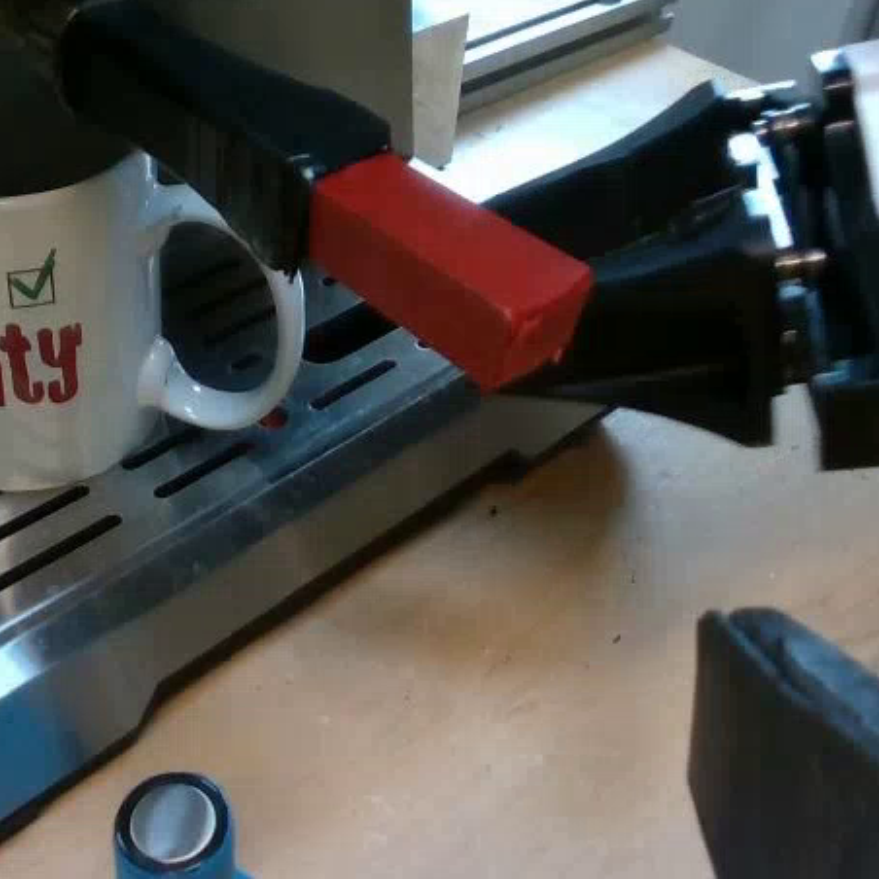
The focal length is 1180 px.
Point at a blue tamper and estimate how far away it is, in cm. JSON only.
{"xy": [174, 831], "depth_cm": 24.5}
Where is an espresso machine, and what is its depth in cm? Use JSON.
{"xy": [294, 4], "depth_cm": 41.3}
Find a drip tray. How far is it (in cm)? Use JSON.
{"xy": [253, 529], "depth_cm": 33.6}
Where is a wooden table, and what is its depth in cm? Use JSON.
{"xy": [547, 607], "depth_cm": 38.6}
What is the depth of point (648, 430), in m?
0.455
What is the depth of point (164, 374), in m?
0.339
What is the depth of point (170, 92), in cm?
21.5
